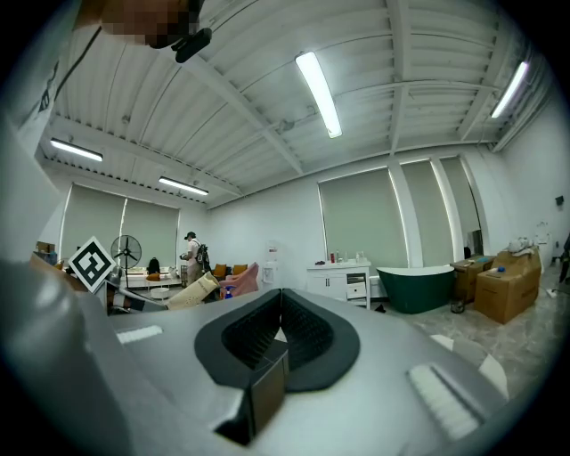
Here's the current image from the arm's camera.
**If I'm looking through this camera, how far away is pixel (223,181)? Answer in a sentence.**
Pixel (223,181) sits 3.09 metres from the camera.

**Find the distance between pixel (268,137) and the camera. Answer in a sentence.**
The distance between the lens and pixel (268,137) is 1.73 metres.

**Is it pixel (391,210) or the tube at pixel (190,291) that's closer to the camera? Answer in a sentence.**
Of the tube at pixel (190,291) and pixel (391,210), the one nearer the lens is the tube at pixel (190,291).

